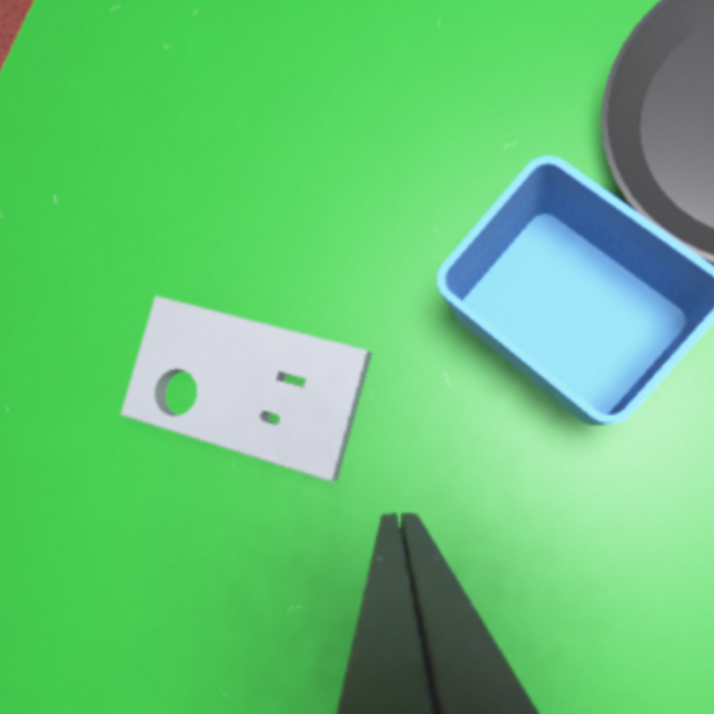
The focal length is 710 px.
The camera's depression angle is 75 degrees.
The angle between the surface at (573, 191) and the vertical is 0 degrees.
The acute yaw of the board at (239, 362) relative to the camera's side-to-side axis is 16 degrees.
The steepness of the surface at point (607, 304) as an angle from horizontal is 0 degrees.
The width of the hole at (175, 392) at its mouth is 0.9 in.
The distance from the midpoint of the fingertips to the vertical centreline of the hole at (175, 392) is 5.8 in.
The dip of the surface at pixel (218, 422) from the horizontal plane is 0 degrees.
